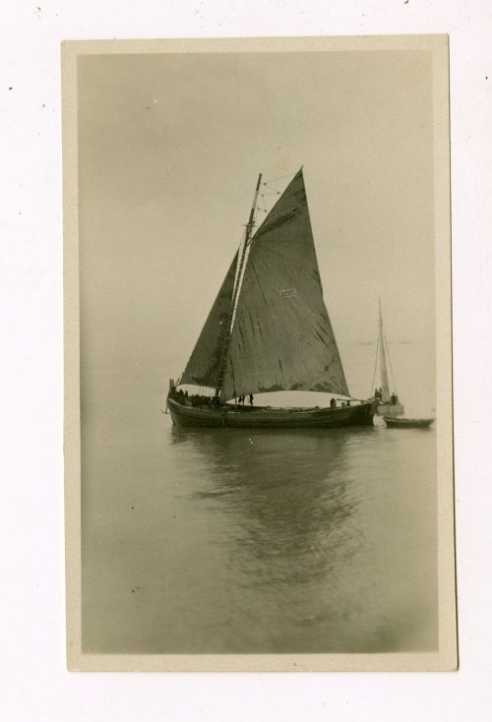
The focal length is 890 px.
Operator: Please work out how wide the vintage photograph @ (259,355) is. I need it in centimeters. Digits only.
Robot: 6.9
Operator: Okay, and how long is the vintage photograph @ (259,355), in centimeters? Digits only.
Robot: 11.4
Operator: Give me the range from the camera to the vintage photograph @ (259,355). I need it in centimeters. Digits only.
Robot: 16.7
